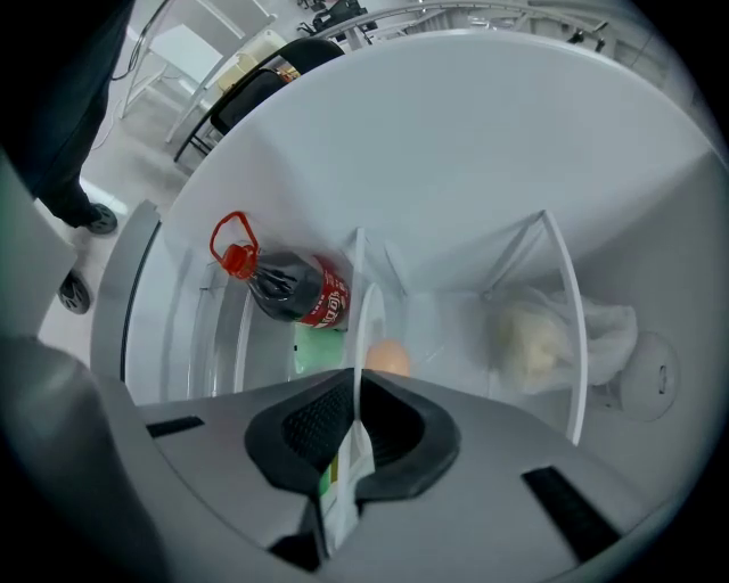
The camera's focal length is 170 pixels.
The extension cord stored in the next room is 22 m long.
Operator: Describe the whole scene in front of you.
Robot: My gripper is reaching into a white compartment with clear shelves, which looks like the inside of a fridge. A bottle of dark drink with a red cap and a red carrying loop is on one side, and a pale item in a thin plastic bag is on the other. Outside, a person's leg and shoes, a dark chair and some white furniture can be seen on a light floor.
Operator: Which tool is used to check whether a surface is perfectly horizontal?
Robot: A spirit level
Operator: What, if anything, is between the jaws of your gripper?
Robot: Something thin and whitish; I can't tell exactly what
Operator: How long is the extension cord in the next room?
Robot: 22 m
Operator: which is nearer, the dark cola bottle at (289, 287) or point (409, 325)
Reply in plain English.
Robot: The dark cola bottle at (289, 287) is closer to the camera.
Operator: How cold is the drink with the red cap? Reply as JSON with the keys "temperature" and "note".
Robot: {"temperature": null, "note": "A photo can't show how cold the drink is, so I can't tell."}
